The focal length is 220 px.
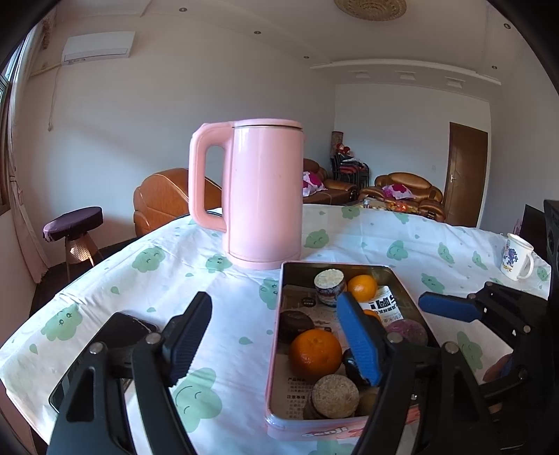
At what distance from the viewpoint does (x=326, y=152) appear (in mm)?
4198

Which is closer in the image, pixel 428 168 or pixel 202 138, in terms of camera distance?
pixel 202 138

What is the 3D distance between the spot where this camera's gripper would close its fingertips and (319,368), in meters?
0.07

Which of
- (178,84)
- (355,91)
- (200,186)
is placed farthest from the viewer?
(355,91)

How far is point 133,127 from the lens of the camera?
1612 millimetres

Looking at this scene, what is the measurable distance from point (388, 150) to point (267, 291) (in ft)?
14.57

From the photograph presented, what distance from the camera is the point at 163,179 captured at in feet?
3.95

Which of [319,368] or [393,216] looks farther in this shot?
[393,216]

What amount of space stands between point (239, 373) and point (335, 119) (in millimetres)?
5085

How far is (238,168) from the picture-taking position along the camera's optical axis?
0.29 m

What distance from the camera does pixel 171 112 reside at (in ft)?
6.13

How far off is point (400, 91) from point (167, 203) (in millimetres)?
4596

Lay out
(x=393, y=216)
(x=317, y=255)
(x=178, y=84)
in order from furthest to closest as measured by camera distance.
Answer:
(x=178, y=84) > (x=393, y=216) > (x=317, y=255)

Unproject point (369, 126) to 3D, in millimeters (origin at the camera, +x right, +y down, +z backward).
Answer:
(2001, -2361, -3688)

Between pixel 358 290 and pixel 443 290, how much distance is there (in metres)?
0.18

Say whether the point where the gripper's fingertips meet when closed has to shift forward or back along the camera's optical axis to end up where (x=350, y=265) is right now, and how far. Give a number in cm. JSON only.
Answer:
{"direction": "forward", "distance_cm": 13.6}

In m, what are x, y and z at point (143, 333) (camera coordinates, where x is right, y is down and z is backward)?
(-0.138, 0.099, -0.179)

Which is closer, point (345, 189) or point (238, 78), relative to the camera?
point (238, 78)

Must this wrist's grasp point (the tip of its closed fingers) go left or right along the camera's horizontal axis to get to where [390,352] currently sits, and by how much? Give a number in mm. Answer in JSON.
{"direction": "right", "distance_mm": 46}

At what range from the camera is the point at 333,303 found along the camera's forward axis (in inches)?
9.57

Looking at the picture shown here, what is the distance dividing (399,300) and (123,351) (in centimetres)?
27.1

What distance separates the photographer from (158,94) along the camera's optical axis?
166.6 centimetres

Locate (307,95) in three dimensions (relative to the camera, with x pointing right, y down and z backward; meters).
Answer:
(0.630, -2.685, -3.314)

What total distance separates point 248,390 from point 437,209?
3.57 m

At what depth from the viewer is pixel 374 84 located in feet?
10.74

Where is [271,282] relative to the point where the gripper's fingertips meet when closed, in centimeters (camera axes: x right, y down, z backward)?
(-0.3, 2.6, -17.1)

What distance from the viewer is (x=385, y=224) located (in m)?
0.44
